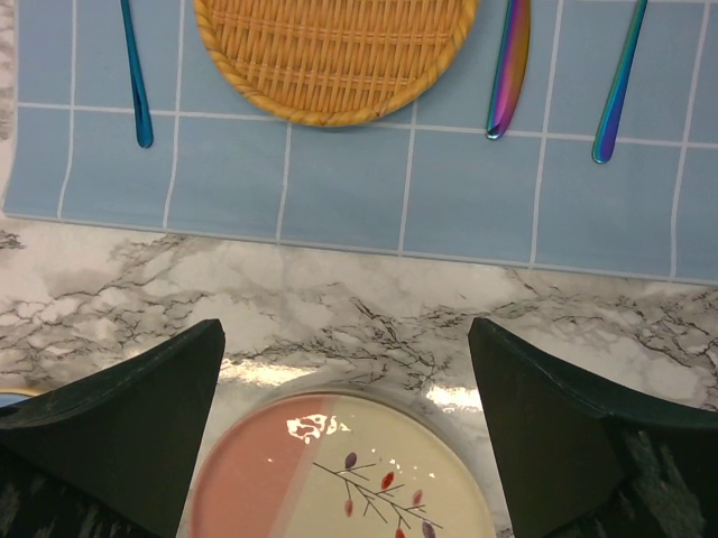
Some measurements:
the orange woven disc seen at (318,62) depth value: 11 in
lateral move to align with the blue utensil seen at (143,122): 6 in left
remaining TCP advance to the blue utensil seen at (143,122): 8 in
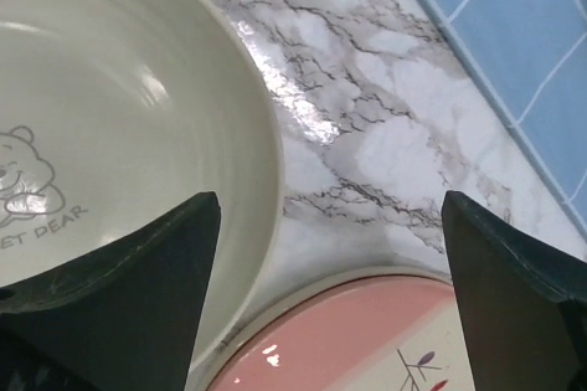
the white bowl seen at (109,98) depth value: 7 in
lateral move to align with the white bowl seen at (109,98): 3 in left
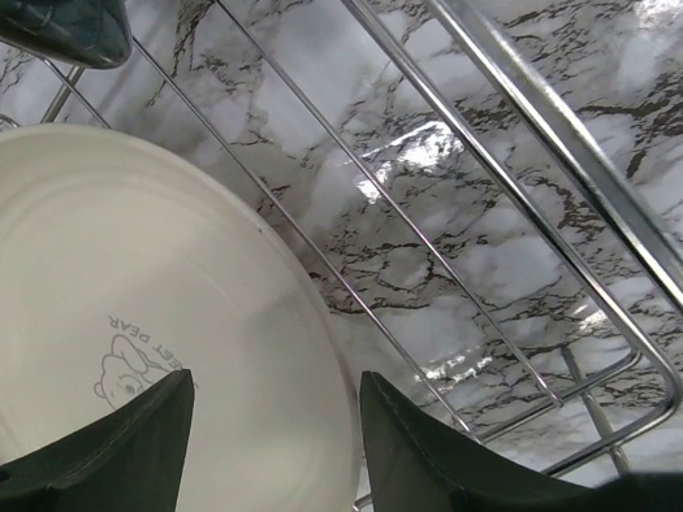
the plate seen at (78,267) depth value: 8 in
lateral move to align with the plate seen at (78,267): 3 in left
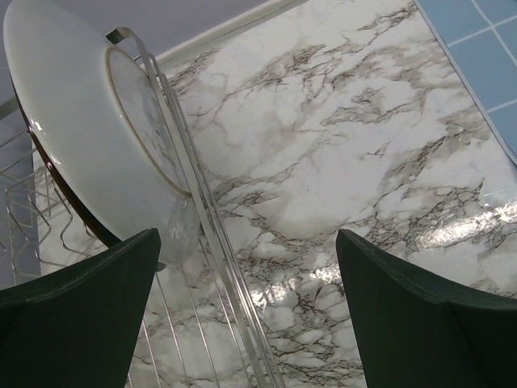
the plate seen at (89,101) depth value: 7 in
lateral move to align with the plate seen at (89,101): 4 in left
